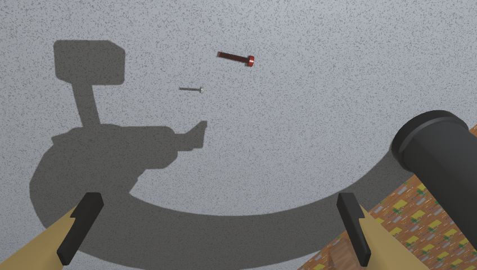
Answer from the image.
Given the gripper's current pointing direction, how far ahead of the fingertips is the bolt seen at (193, 89), in meters? Number only.
Answer:
0.210
How far must I push the gripper forward so the fingertips line up with the bolt seen at (238, 58), in meters? Number only.
Answer:
0.208
How much more forward travel do the fingers need to be level with the spot at (360, 5), in meters? Number only.
Answer:
0.224
To center the gripper on the bolt seen at (193, 89), go left or right?
Answer:
left
Distance from the end of the fingers to the spot at (207, 38), please. I need it in meters. Number only.
Answer:
0.215
